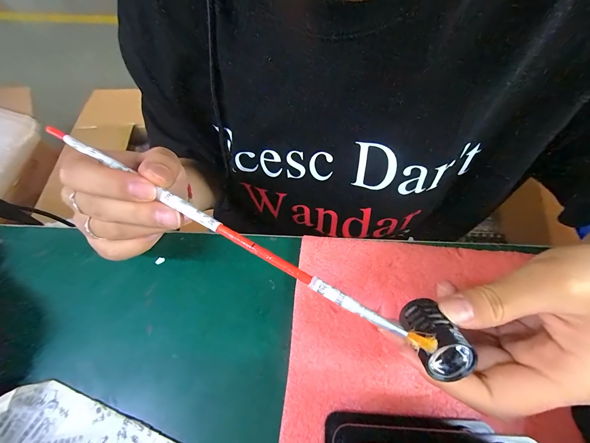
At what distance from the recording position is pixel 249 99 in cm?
21.8

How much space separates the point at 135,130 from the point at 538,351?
1018mm

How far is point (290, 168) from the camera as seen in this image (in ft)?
0.81

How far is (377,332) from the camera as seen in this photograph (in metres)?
0.18

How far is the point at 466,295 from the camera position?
0.14 meters

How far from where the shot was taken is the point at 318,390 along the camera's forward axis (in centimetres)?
16.4

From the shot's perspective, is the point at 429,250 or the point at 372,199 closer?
the point at 429,250

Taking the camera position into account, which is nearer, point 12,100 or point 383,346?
point 383,346

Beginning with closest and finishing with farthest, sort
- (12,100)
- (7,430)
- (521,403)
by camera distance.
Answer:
(521,403) < (7,430) < (12,100)

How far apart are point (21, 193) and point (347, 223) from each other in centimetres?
109.6

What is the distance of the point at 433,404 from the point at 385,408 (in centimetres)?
3.1

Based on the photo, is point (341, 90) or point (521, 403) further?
point (341, 90)

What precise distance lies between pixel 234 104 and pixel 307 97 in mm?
63

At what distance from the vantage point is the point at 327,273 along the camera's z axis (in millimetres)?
198

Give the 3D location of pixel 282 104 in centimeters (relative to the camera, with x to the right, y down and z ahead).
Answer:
(-1.1, -9.9, 21.9)

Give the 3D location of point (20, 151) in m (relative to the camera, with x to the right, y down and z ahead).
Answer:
(-0.829, -0.212, 0.785)

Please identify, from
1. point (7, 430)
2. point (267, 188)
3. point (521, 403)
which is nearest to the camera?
point (521, 403)

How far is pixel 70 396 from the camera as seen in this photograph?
0.549 ft

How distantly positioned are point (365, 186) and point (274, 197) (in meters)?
0.10

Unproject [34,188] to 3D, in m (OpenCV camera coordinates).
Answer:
(-0.871, -0.110, 0.871)

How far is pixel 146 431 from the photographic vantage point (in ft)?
0.52

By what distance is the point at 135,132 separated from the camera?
0.84 metres

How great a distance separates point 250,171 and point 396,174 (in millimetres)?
137
